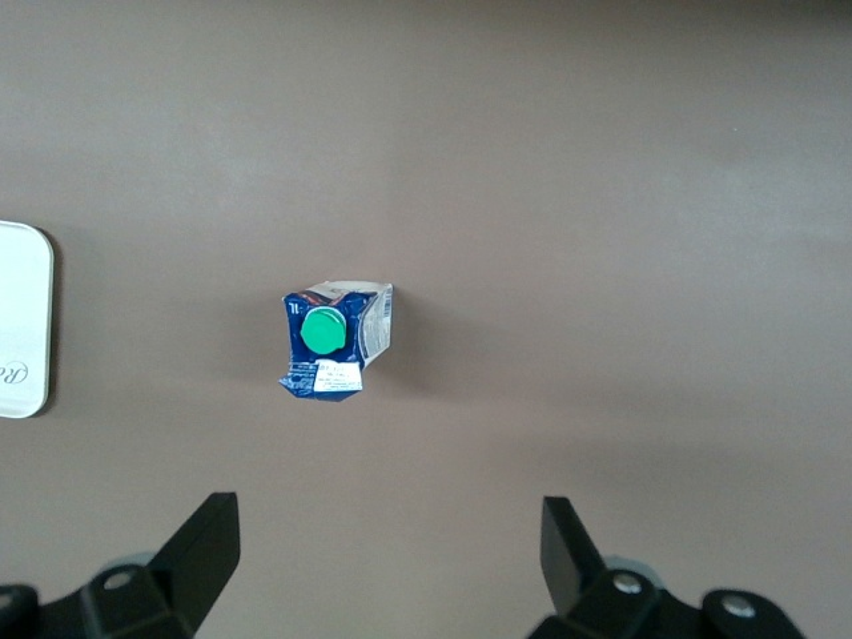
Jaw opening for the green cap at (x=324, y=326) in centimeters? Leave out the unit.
3.2
